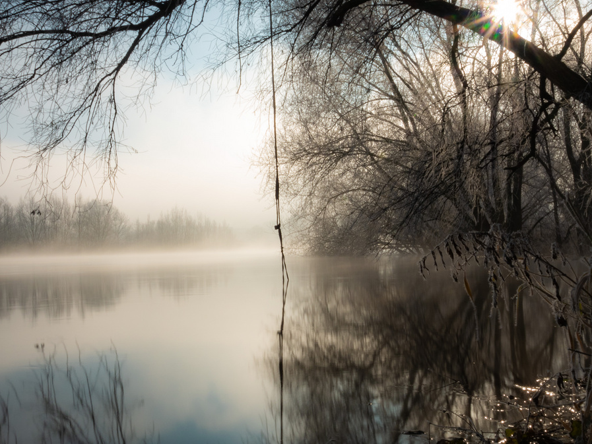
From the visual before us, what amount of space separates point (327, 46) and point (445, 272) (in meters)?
12.1

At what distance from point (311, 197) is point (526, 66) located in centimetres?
747

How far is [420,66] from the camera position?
34.5ft

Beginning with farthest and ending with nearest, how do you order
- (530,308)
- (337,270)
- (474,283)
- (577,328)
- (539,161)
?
1. (337,270)
2. (474,283)
3. (530,308)
4. (539,161)
5. (577,328)

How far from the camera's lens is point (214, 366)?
15.4 ft

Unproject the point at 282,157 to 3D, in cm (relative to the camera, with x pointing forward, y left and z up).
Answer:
(1153, 28, 128)

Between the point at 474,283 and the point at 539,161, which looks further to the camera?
the point at 474,283

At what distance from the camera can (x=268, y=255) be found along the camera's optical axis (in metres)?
39.5

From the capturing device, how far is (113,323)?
703 centimetres

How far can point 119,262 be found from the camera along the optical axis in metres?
31.1

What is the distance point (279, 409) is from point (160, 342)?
2682 millimetres

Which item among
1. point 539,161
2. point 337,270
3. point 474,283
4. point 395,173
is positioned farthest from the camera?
point 337,270

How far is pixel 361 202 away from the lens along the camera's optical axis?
11.7 meters

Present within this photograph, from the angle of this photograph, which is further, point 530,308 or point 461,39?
point 530,308

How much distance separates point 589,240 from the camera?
2.29m

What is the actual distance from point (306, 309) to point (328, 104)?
397 cm

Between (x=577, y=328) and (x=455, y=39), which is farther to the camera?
(x=455, y=39)

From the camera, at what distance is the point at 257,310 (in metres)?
8.21

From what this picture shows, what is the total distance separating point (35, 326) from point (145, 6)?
4618 millimetres

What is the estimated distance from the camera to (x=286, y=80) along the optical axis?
4.88m

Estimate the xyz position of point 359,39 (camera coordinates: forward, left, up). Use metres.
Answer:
(4.78, -0.52, 1.49)

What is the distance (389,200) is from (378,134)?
5.14 meters

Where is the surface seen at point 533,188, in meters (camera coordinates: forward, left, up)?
(11.72, -4.83, 0.67)
